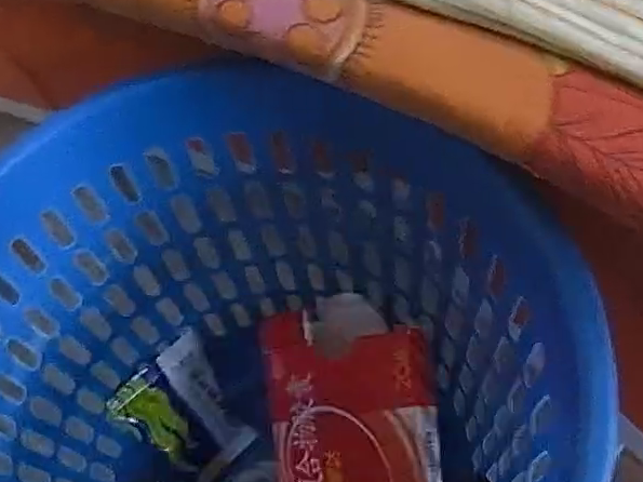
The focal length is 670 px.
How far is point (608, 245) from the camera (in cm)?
17.3
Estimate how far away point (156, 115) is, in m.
0.247
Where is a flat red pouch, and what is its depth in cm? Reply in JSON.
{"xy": [363, 469], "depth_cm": 31.4}
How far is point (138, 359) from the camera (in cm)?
36.2
